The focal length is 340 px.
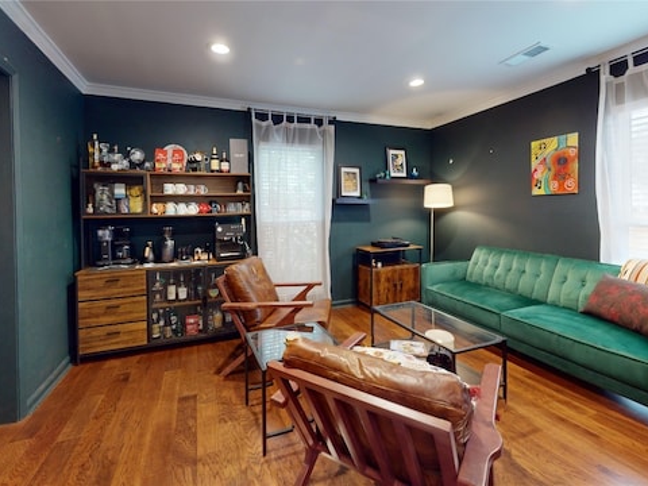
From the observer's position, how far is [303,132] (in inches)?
159

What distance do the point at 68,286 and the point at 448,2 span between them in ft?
11.8

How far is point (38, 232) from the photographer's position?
88.8 inches

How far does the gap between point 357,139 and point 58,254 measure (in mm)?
3448

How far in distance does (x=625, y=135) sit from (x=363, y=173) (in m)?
2.57

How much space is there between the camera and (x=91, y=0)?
1.98 metres

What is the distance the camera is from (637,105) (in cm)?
268

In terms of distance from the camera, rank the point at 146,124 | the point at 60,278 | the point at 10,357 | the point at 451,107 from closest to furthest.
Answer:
the point at 10,357
the point at 60,278
the point at 146,124
the point at 451,107

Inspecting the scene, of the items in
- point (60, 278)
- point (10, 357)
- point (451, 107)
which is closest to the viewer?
point (10, 357)

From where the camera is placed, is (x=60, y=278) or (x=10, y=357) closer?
(x=10, y=357)

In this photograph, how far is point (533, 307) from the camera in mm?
2883

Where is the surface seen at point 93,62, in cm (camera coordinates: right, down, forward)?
(-194, -151, 276)

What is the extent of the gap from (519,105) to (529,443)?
3.25 m

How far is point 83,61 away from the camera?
273 cm

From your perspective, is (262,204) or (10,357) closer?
(10,357)

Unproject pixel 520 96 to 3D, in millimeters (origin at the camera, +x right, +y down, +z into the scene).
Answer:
(2061, -1546, 3589)

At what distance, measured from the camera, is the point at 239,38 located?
2.44 metres

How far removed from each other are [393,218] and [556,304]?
87.8 inches

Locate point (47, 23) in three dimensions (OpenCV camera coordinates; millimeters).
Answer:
(-1840, -1458, 2177)

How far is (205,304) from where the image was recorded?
10.6 feet

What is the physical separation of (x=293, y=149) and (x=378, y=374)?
132 inches

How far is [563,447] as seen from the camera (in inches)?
70.6

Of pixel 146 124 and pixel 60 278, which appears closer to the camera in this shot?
pixel 60 278
